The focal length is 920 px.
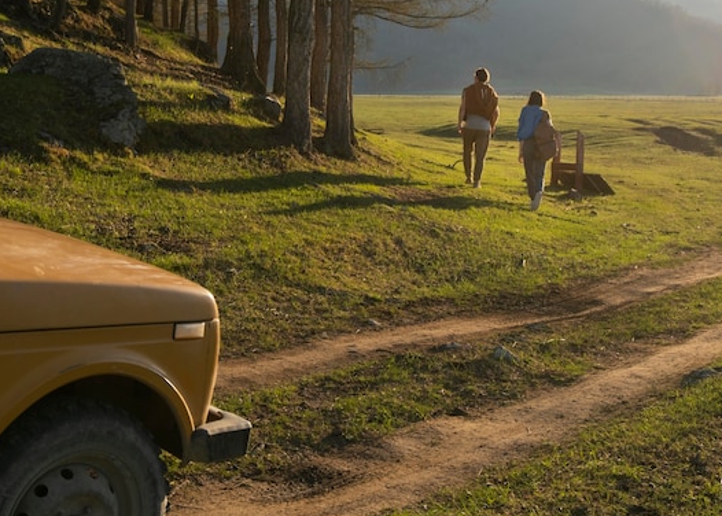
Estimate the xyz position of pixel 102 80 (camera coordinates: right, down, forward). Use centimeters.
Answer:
(-391, -269, 1375)

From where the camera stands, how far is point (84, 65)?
14.0 metres

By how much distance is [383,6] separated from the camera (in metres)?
24.7

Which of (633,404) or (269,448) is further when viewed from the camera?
(633,404)

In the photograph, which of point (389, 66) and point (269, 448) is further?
point (389, 66)

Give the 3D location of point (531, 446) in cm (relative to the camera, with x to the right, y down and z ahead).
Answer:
(115, 127, 624)

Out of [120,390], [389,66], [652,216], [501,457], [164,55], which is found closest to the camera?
[120,390]

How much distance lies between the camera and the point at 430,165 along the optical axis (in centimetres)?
2300

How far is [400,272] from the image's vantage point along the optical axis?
454 inches

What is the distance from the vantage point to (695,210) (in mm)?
20937

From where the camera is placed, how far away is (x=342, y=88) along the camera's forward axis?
18.2m

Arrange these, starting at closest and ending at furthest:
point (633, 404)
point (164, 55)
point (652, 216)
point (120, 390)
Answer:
point (120, 390)
point (633, 404)
point (652, 216)
point (164, 55)

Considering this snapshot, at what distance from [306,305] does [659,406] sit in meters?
3.79

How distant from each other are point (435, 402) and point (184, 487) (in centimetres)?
245

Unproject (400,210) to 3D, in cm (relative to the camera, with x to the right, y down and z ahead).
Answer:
(61, -74, 1441)

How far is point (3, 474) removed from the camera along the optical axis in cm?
317

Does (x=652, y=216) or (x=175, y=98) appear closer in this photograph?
(x=175, y=98)

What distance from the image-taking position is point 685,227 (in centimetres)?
1834

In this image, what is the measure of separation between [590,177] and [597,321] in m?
13.1

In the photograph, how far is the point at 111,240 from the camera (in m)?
9.69

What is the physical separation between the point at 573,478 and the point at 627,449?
0.68 m

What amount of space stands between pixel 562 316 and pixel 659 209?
437 inches

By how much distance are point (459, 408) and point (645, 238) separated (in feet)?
34.8
